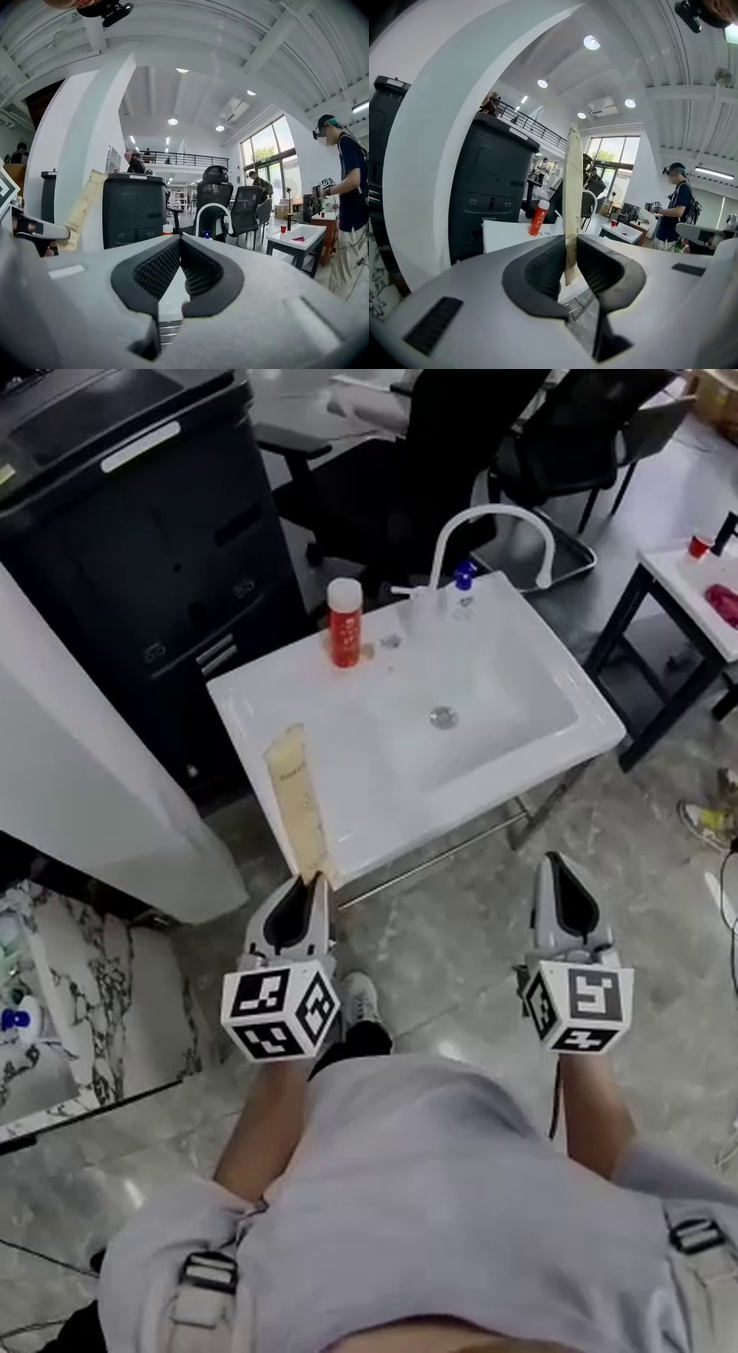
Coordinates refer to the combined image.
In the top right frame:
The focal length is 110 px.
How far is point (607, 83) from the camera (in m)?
3.312
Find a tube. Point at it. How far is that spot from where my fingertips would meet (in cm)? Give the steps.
Where the fingertips would meet: at (576, 233), depth ≈ 11.0 cm
Tube: at (572, 192), depth ≈ 10.8 cm
Forward = object depth - fingertip depth = 10.8 - 11.0 = -0.2 cm
Right of the fingertips ≈ -0.5 cm
Down from the fingertips ≈ -4.5 cm
Total distance = sqrt(forward^2 + right^2 + down^2) = sqrt((-0.2)^2 + (-0.5)^2 + (-4.5)^2) = 4.5 cm
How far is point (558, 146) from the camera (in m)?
6.135
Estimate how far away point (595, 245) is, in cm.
8.5
